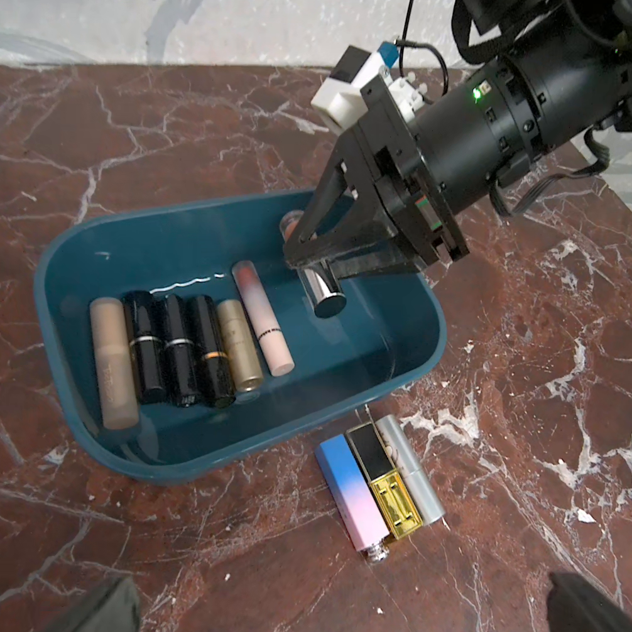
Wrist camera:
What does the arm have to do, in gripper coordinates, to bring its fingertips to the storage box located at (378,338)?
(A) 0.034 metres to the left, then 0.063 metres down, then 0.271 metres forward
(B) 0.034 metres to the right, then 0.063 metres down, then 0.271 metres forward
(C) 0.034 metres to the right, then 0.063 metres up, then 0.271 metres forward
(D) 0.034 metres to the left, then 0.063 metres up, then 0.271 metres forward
(B)

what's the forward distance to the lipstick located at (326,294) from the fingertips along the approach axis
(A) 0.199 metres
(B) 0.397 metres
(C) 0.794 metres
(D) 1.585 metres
(A)

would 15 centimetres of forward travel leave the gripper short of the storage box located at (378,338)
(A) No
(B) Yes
(B)

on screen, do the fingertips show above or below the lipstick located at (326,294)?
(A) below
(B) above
(A)

